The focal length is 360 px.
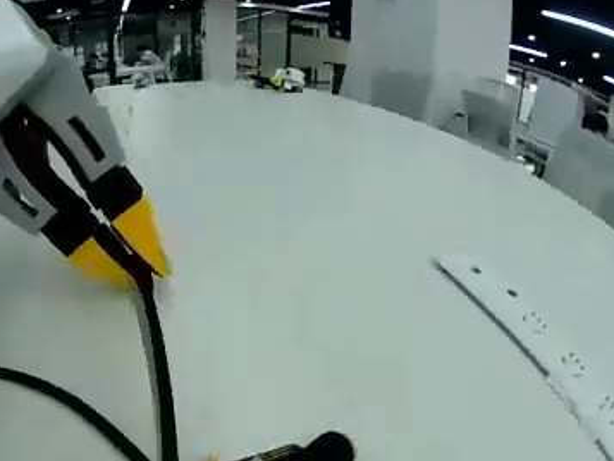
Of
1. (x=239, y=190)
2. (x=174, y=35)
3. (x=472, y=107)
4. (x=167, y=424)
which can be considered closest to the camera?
(x=167, y=424)

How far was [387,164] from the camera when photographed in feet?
1.623

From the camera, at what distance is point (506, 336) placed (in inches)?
7.82

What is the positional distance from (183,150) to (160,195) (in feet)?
0.532

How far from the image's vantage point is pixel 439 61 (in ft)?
7.586

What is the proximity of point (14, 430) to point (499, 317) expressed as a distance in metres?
0.274

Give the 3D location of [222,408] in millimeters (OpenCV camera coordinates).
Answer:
(-32, 71, 129)

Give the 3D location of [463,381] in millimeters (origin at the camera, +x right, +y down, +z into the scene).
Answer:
(83, 71, 161)

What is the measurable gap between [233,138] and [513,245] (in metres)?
0.403

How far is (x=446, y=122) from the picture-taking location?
252.8cm

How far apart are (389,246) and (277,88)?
1101 mm

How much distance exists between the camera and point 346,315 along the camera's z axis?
0.636 ft

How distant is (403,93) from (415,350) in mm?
2772

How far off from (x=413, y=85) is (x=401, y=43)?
0.358 metres

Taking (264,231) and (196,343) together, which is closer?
(196,343)

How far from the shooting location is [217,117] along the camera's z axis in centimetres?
67.7

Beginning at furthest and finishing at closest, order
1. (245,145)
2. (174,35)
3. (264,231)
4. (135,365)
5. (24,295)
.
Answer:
(174,35), (245,145), (264,231), (24,295), (135,365)

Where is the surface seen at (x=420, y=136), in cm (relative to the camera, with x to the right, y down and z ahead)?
(26.1, -21.5, 77.5)

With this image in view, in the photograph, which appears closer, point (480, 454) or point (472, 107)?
point (480, 454)

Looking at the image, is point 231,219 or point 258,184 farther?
point 258,184

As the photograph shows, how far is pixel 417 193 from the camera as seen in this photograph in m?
0.400

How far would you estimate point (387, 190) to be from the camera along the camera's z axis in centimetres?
39.4

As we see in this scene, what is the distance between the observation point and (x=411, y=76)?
98.34 inches
